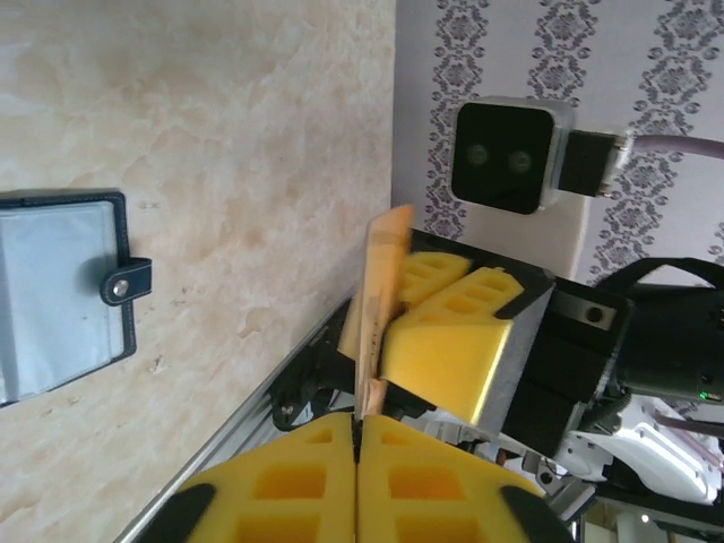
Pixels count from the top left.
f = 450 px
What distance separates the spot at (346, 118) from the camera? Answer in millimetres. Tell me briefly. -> The spot at (346, 118) sits 507 mm from the camera.
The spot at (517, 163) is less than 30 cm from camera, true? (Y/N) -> Y
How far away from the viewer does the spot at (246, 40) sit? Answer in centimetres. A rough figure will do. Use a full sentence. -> From where the picture was taken, the spot at (246, 40) is about 33 cm away.
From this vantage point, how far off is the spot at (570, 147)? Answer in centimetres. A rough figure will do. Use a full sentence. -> The camera is separated from the spot at (570, 147) by 16 cm.
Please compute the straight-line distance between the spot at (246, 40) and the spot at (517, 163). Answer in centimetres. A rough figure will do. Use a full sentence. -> The actual distance between the spot at (246, 40) and the spot at (517, 163) is close to 25 cm.
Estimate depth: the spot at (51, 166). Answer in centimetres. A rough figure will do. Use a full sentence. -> From the viewpoint of this photo, the spot at (51, 166) is 22 cm away.
